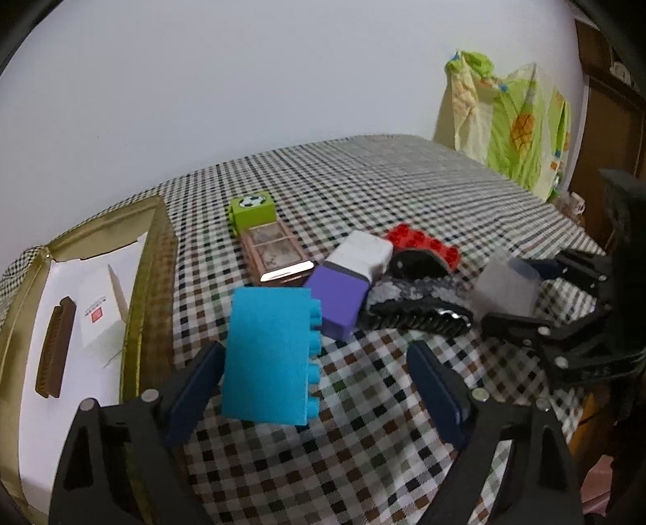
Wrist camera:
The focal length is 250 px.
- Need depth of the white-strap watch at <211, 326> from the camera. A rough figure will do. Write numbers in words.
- not found
- Find an open gold tin and give the pixel.
- <149, 282>
- distance from camera to the point at <275, 448>? A rough figure will do. Write numbers in words.
- four inches
- Of the blue toy brick at <269, 356> and the point at <396, 281>, which lies nearer to the camera?
- the blue toy brick at <269, 356>
- Is the point at <244, 466> farther from the camera than the point at <321, 56>, or is it the other way around?
- the point at <321, 56>
- Is there a purple block in view?
- yes
